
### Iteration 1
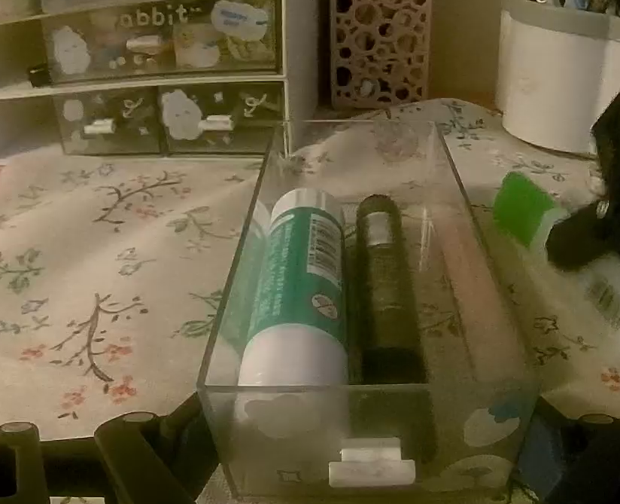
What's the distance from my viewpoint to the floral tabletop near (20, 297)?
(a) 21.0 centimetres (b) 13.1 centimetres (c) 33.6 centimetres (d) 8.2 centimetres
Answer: (a) 21.0 centimetres
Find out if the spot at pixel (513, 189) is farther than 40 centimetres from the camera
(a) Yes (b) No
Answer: (b) No

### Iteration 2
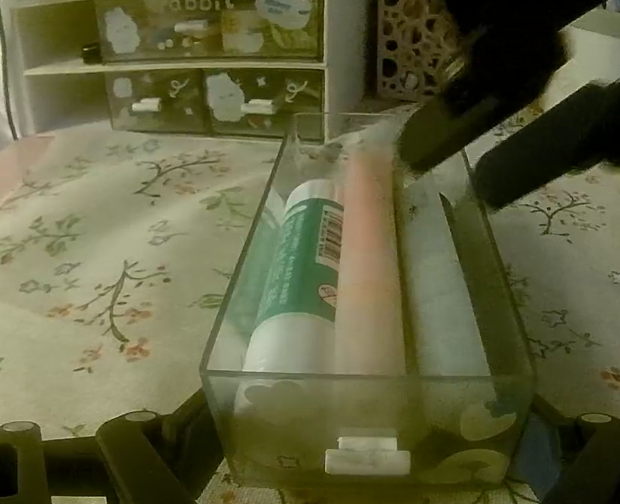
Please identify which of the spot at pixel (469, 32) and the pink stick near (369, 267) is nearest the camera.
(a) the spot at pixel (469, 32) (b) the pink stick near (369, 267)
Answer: (a) the spot at pixel (469, 32)
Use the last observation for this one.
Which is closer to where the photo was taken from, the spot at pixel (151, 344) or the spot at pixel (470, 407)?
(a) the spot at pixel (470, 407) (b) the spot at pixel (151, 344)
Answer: (a) the spot at pixel (470, 407)
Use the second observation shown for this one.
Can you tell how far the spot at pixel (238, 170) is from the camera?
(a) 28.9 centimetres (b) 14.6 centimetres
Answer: (a) 28.9 centimetres
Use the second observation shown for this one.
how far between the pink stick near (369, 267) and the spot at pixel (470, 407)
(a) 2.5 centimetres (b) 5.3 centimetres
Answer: (b) 5.3 centimetres
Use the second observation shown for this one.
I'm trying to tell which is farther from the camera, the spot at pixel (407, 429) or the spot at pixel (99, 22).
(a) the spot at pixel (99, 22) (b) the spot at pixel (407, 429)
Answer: (a) the spot at pixel (99, 22)
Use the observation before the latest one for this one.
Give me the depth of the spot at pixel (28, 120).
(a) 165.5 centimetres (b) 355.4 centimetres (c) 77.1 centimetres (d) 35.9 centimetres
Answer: (d) 35.9 centimetres
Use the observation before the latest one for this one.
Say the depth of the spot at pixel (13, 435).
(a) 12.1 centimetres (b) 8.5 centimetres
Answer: (b) 8.5 centimetres
